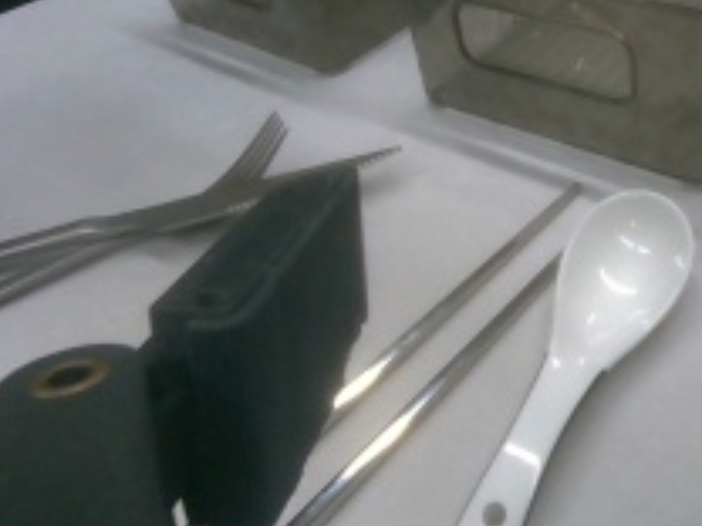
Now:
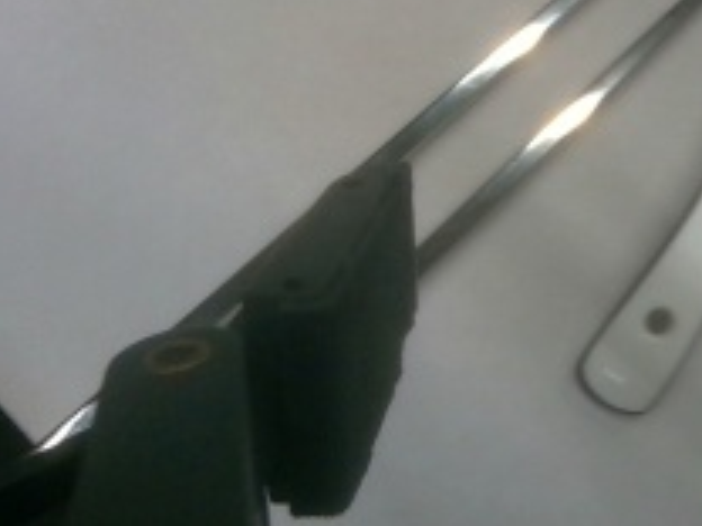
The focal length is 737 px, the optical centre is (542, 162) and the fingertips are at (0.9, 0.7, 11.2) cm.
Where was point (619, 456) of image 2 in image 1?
out of view
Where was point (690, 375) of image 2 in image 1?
out of view
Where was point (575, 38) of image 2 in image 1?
[415, 361]
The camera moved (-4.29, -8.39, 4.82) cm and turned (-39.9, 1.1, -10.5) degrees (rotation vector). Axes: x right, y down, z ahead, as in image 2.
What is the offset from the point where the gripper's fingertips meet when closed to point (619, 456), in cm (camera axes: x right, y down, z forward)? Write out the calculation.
Match in image 1: out of view, so can't triangulate
Depth by eye ~ 15.0 cm
Right of the camera = (x - centre x) * depth / focal length = (619 - 542) * 15.0 / 737 = 1.6 cm
Down from the camera = (y - centre y) * depth / focal length = (456 - 162) * 15.0 / 737 = 6.0 cm
Offset = (right, down, depth) - fingertips = (1.6, 6.0, 15.0) - (0.9, 0.7, 11.2) = (0.7, 5.3, 3.8) cm
Would the fingertips close on that exact spot? no
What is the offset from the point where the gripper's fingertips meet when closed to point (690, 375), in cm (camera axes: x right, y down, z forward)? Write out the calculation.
Match in image 1: out of view, so can't triangulate
Depth by eye ~ 15.4 cm
Right of the camera = (x - centre x) * depth / focal length = (690 - 542) * 15.4 / 737 = 3.1 cm
Down from the camera = (y - centre y) * depth / focal length = (375 - 162) * 15.4 / 737 = 4.5 cm
Offset = (right, down, depth) - fingertips = (3.1, 4.5, 15.4) - (0.9, 0.7, 11.2) = (2.2, 3.8, 4.2) cm
Would the fingertips close on that exact spot? no
